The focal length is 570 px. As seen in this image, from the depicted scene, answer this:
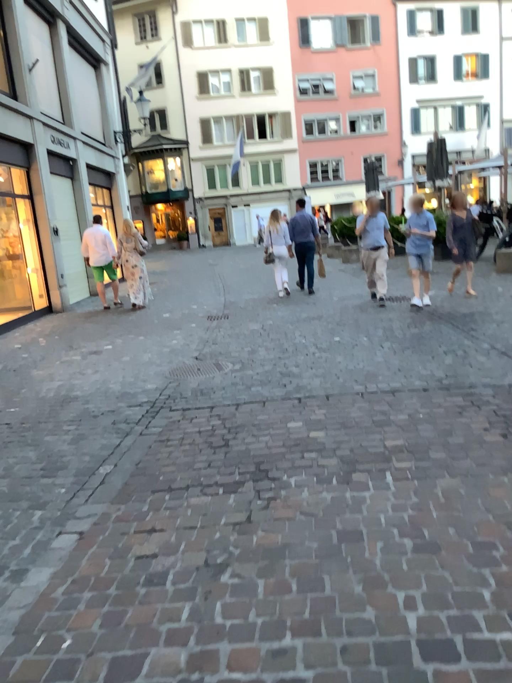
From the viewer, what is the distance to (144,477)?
3.20 m

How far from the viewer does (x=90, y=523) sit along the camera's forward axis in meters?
2.76

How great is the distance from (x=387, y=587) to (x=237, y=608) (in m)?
0.53

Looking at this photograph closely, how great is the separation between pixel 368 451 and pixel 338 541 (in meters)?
0.93

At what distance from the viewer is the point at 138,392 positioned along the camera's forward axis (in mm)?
4914

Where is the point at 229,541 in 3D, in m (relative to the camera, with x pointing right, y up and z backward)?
(-0.11, -0.88, -2.41)

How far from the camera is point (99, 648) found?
6.18 ft

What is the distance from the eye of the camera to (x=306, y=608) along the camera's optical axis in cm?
193

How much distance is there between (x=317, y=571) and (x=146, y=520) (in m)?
0.95

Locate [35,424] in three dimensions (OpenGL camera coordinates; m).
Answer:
(-1.67, -0.68, -4.30)

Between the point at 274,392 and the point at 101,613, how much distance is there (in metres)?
2.59

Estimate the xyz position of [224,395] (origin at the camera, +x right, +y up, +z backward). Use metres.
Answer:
(-0.25, -0.49, -4.57)

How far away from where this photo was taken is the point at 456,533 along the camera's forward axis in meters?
2.28

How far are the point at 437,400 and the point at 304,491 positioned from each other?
1.53m

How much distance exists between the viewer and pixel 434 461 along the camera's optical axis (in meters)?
2.93

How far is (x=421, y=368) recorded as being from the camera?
465cm

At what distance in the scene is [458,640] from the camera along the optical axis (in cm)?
171

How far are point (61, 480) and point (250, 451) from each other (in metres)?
1.11
